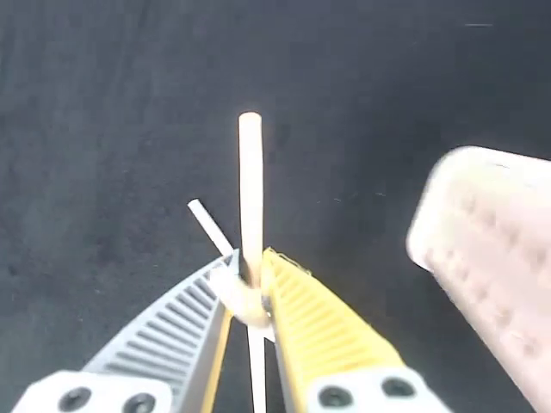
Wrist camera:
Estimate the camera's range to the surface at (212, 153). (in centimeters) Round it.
21 centimetres.
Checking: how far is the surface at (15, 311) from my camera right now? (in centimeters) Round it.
23 centimetres.
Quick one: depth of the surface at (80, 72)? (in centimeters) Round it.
19 centimetres.
